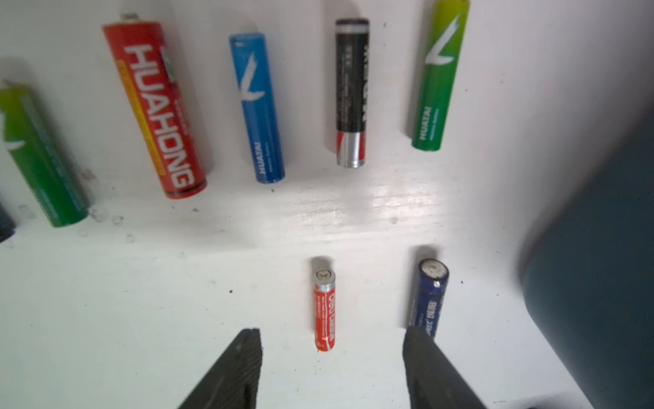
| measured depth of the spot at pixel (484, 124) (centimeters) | 9.9 |
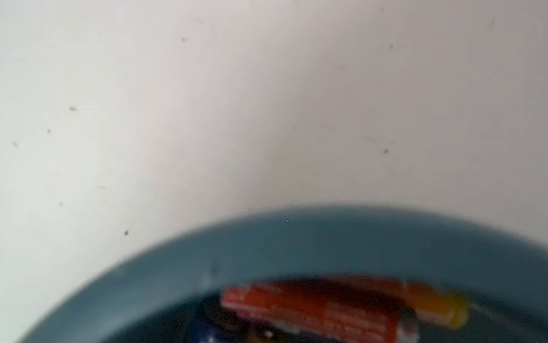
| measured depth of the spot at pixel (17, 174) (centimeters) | 10.0 |
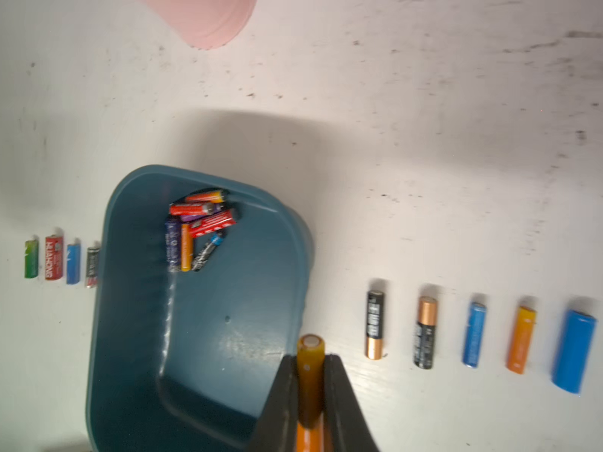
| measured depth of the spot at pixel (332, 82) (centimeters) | 20.5 |
